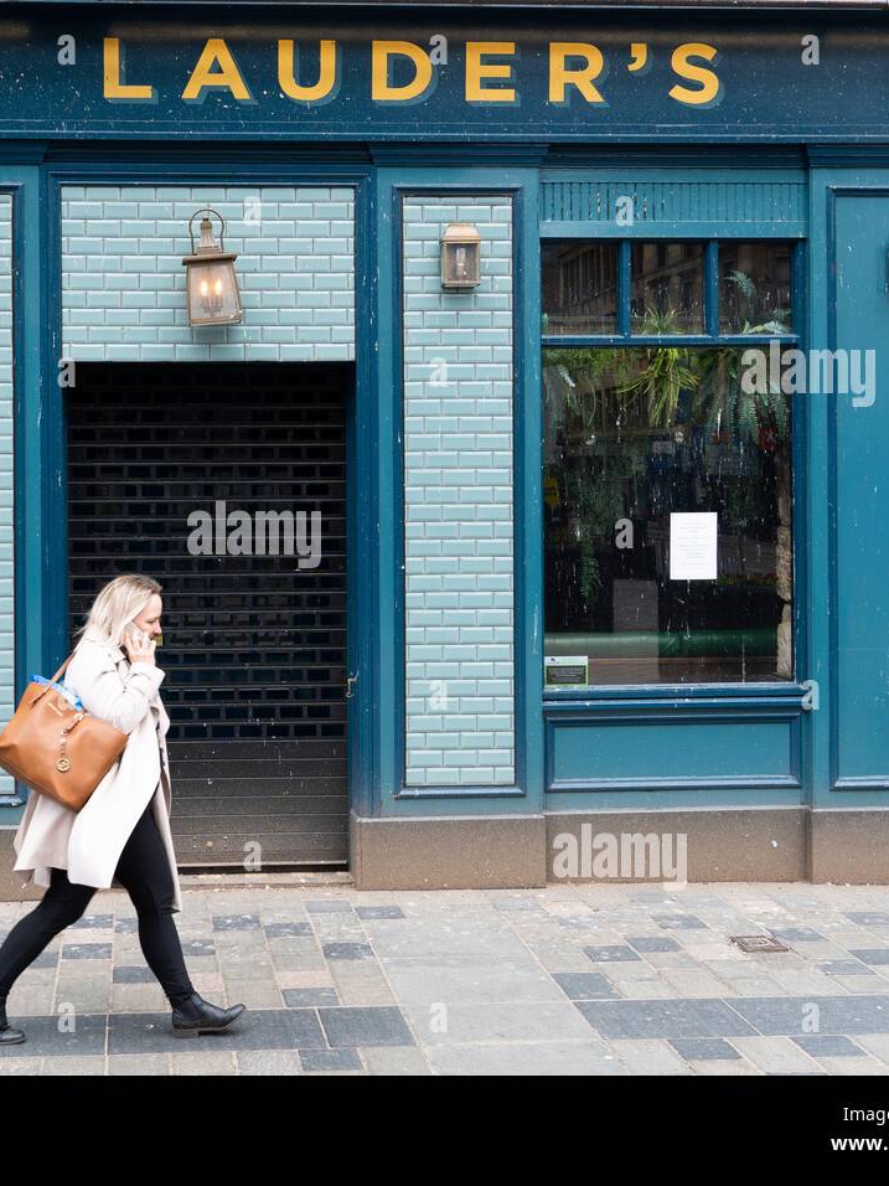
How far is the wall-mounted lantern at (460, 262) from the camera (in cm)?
828.1
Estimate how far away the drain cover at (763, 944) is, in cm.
737.1
